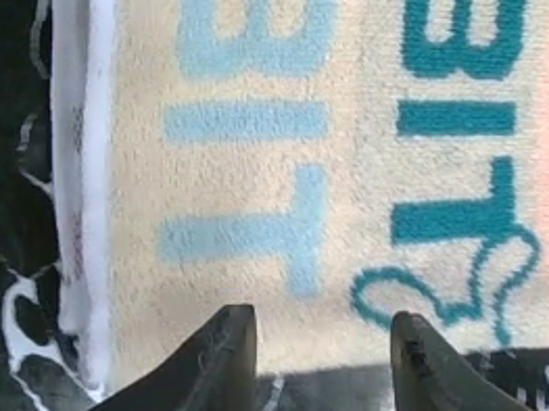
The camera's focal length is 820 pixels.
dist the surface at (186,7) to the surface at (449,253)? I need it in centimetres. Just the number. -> 9.4
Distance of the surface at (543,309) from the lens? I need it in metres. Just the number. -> 0.230
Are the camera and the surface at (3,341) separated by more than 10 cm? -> Yes.
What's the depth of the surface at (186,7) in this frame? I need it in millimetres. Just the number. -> 170
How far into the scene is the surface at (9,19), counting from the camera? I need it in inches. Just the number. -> 7.8
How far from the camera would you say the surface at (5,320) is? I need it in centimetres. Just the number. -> 20.4
